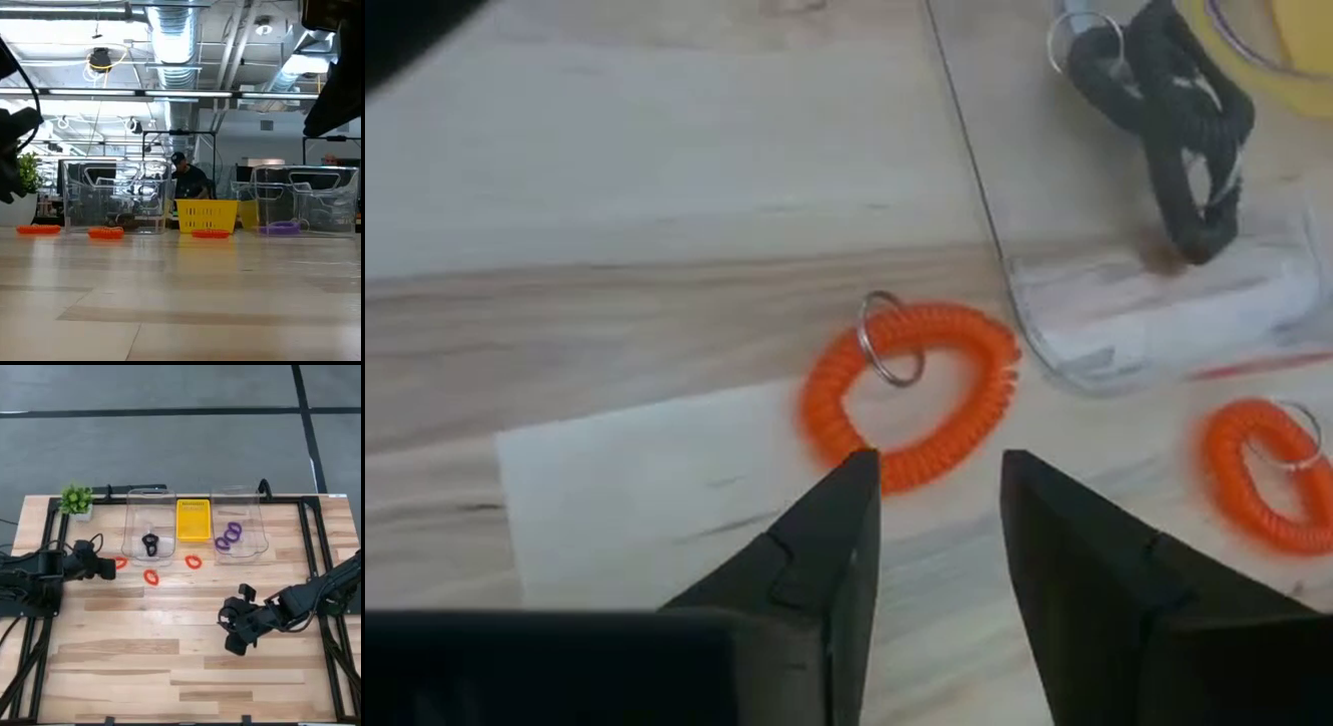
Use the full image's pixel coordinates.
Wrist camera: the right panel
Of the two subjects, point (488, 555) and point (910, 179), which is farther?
point (910, 179)

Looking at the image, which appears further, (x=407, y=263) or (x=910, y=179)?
(x=910, y=179)

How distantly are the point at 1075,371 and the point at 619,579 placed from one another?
13.0 centimetres

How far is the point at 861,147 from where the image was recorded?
7.02 inches

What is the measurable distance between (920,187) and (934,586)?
0.346 feet

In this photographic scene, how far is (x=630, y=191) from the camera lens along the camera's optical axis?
153mm

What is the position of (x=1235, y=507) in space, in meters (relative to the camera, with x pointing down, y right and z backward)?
(0.044, 0.117, -0.190)

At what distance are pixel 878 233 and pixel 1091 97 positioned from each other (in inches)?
3.37

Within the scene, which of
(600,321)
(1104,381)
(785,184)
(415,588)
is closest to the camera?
(415,588)

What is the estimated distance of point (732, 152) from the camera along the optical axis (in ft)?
0.540

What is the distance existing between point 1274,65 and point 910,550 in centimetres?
25.5

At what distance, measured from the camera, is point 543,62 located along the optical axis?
0.154m

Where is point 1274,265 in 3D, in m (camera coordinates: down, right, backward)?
(-0.036, 0.155, -0.229)

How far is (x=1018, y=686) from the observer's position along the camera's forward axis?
157 millimetres

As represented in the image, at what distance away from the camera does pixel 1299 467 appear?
0.203m

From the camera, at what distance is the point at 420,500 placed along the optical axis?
0.125 meters

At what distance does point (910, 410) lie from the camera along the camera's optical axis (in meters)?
0.164

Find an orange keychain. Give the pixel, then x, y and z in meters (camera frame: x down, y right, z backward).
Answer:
(910,396), at (0.008, 0.016, -0.165)
